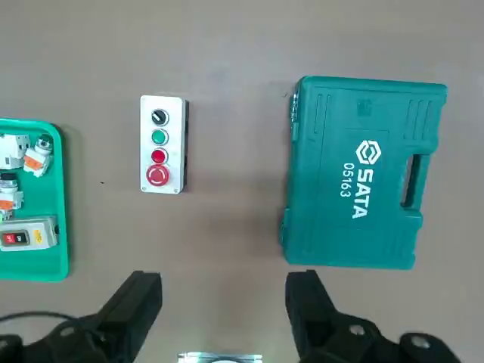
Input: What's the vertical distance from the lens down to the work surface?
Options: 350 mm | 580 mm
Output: 580 mm
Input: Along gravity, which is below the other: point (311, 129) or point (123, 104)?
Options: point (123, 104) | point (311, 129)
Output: point (123, 104)
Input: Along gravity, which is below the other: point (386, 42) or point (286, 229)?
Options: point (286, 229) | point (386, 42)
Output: point (386, 42)
